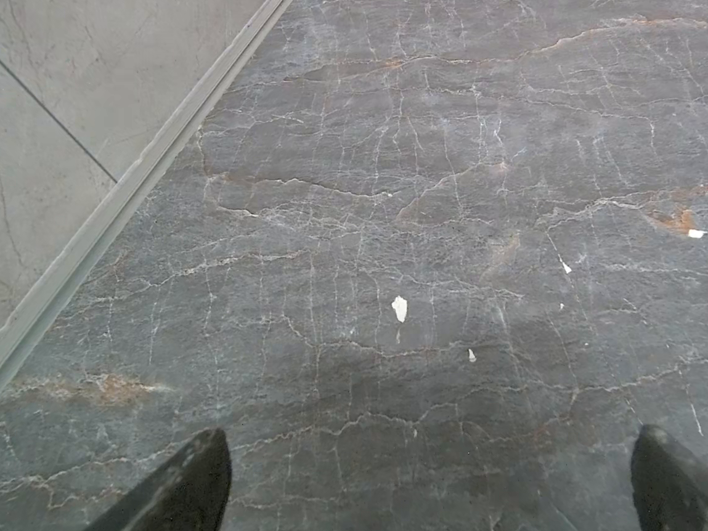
[request] what depth is the spot at pixel (631, 40) at
(A) 217 mm (B) 329 mm
[reply] A
[request] Which is nearer in depth, the spot at pixel (145, 461) or the spot at pixel (477, 15)?
(A) the spot at pixel (477, 15) (B) the spot at pixel (145, 461)
[reply] B
[request] From the camera, how far is the spot at pixel (231, 366)?
(A) 89 mm (B) 179 mm
[reply] B
